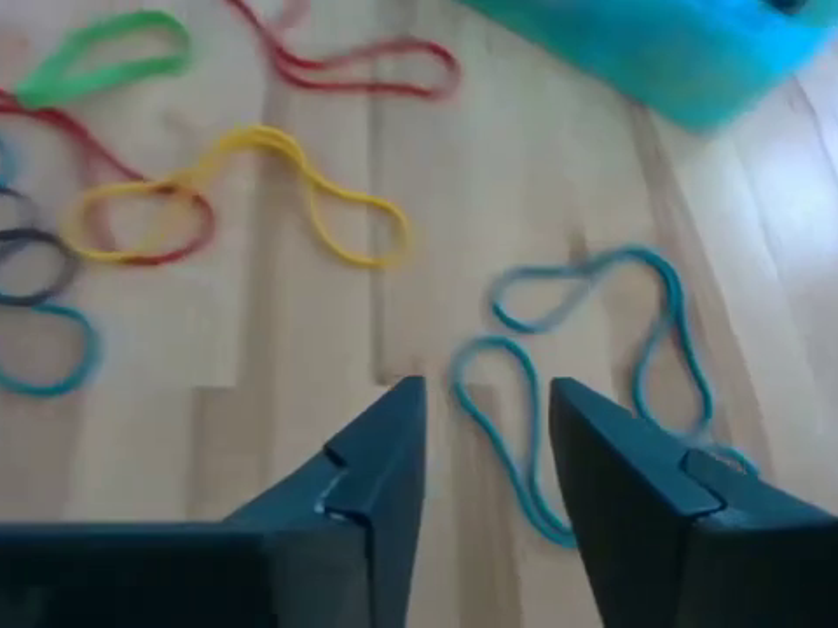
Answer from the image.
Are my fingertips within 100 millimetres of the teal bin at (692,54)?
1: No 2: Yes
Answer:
1
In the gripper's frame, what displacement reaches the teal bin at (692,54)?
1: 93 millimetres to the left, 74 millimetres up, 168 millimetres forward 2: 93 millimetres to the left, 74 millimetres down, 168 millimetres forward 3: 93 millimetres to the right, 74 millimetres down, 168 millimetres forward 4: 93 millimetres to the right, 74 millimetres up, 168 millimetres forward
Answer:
4
